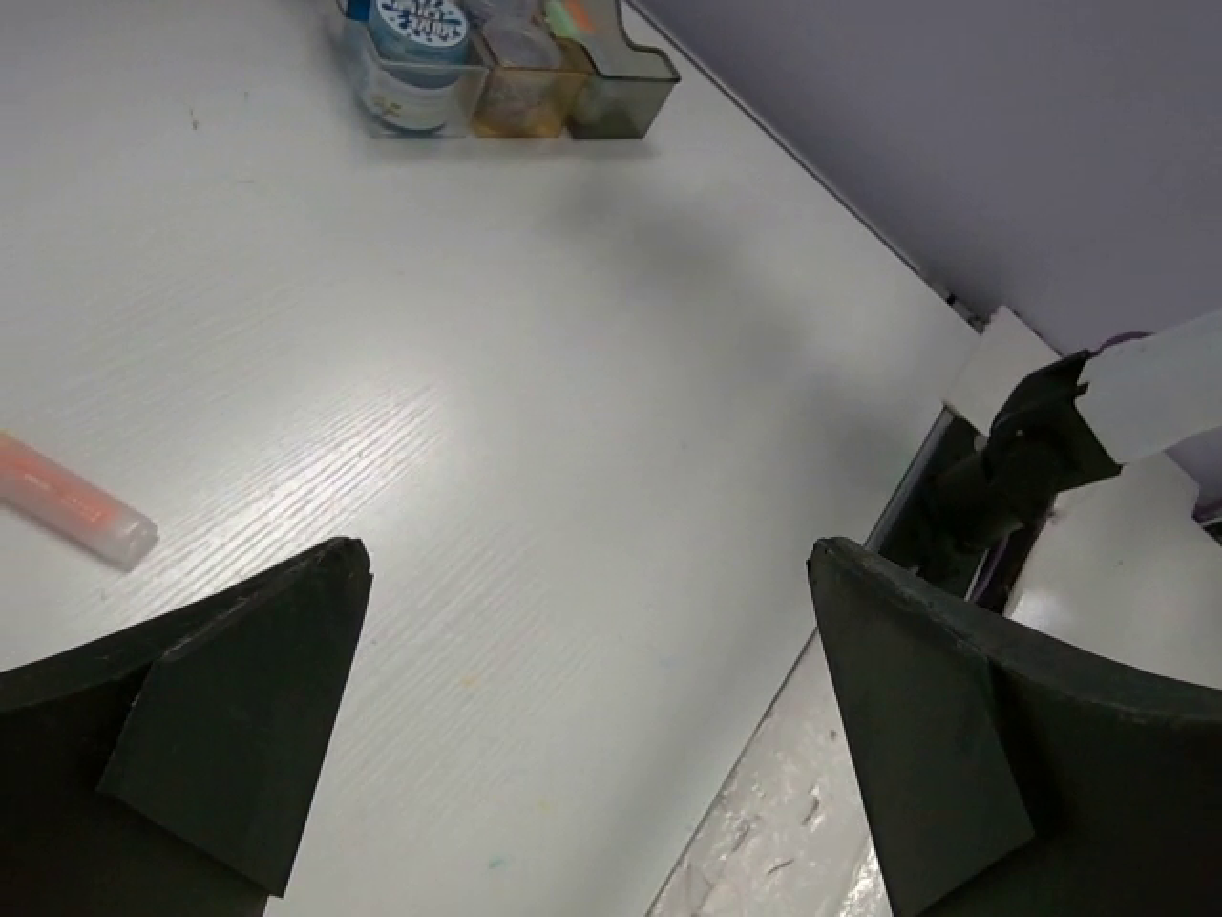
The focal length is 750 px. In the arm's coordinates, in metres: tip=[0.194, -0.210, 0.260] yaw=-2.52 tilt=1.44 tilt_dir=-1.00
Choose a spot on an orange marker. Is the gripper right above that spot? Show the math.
Orange marker: pixel (41, 488)
Spot straight below the gripper: (402, 760)
Offset right in the picture ≈ -0.173 m
Offset up in the picture ≈ 0.098 m
Picture right, in the arm's axes = (cos(yaw), sin(yaw)) = (cos(-2.52), sin(-2.52)) = (-0.813, -0.582)
Picture up, in the arm's axes = (-sin(yaw), cos(yaw)) = (0.582, -0.813)
Move = offset right · picture right + offset up · picture up = -0.173 · (-0.813, -0.582) + 0.098 · (0.582, -0.813) = (0.198, 0.021) m
Goal = tip + move = (0.194, -0.210) + (0.198, 0.021) = (0.392, -0.189) m
Distance to move = √(0.198² + 0.021²) = 0.199 m
Lined up (within 0.02 m)? 0.199 ≥ 0.02, so no
